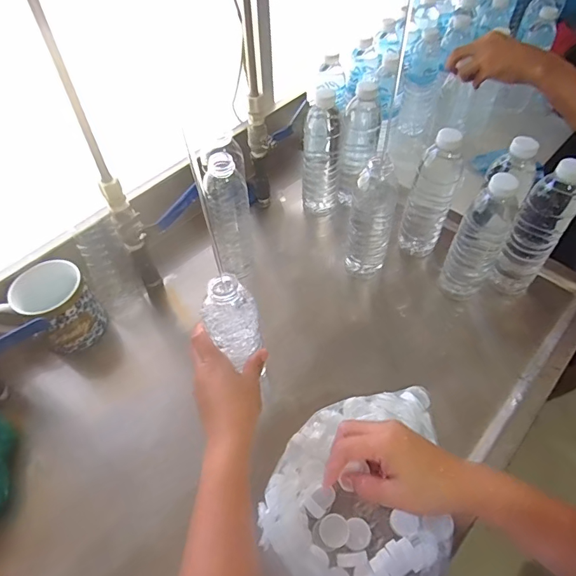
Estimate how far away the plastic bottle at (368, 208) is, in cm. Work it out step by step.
Endpoints: (383, 155), (359, 275)
Real size ≈ 17.2 cm
Size in pixels = √((383 - 359)² + (275 - 155)²) = 122 px
Focal length ≈ 440 px
Depth = focal length · real size / size in pixels = 440 · 17.2 / 122 = 62.0 cm
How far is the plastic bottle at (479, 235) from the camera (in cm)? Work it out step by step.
Endpoints: (512, 174), (451, 295)
Real size ≈ 17.8 cm
Size in pixels = √((512 - 451)² + (295 - 174)²) = 136 px
Depth = focal length · real size / size in pixels = 440 · 17.8 / 136 = 57.6 cm
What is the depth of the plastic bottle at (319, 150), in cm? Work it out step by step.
Endpoints: (325, 86), (318, 215)
Real size ≈ 20.0 cm
Size in pixels = √((325 - 318)² + (215 - 86)²) = 129 px
Depth = focal length · real size / size in pixels = 440 · 20.0 / 129 = 68.2 cm
